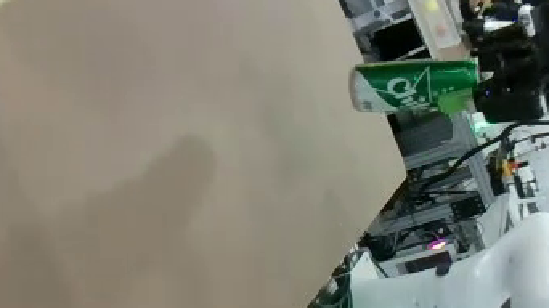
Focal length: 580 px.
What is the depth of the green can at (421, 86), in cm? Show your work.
Real size ≈ 12.5 cm
Endpoints: (350, 86), (472, 86)
Size in pixels = 472 - 350 = 122 px
Depth = focal length × real size / size in pixels = 580 × 12.5 / 122 = 59.4 cm
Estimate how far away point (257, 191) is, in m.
0.623
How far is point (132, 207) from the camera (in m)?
0.461
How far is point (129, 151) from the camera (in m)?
0.472
